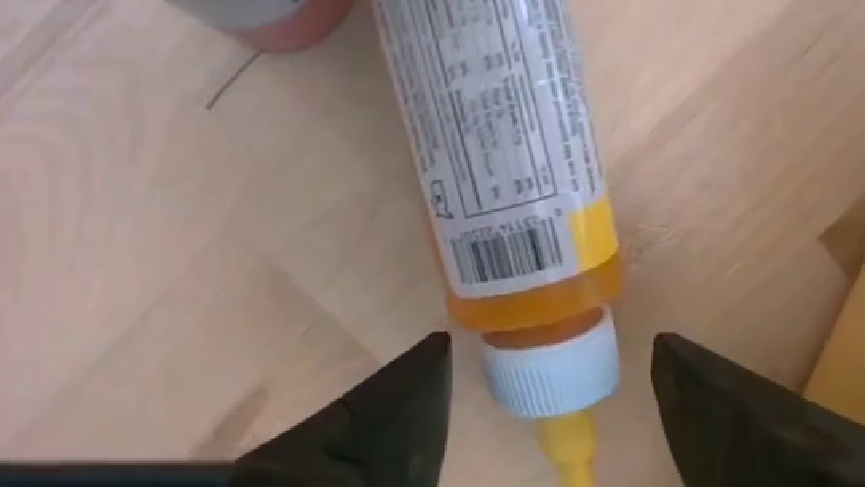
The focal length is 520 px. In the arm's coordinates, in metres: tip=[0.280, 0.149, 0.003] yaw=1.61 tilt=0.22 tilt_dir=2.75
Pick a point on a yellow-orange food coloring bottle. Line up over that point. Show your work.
Yellow-orange food coloring bottle: pixel (503, 163)
Where the gripper would land: (543, 361)
Error right in the picture ≈ -0.009 m
Error up in the picture ≈ 0.040 m
Picture right, in the arm's axes = (cos(yaw), sin(yaw)) = (cos(1.61), sin(1.61)) = (-0.039, 0.999)
Picture up, in the arm's axes = (-sin(yaw), cos(yaw)) = (-0.999, -0.039)
Move = error right * picture right + error up * picture up = -0.009 * (-0.039, 0.999) + 0.040 * (-0.999, -0.039) = (-0.040, -0.011) m
New position = tip + move = (0.280, 0.149) + (-0.040, -0.011) = (0.240, 0.138) m
Length of the move = sqrt((-0.040)^2 + (-0.011)^2) = 0.041 m
Lined up to begin with (within 0.02 m)? 0.041 >= 0.02, so no
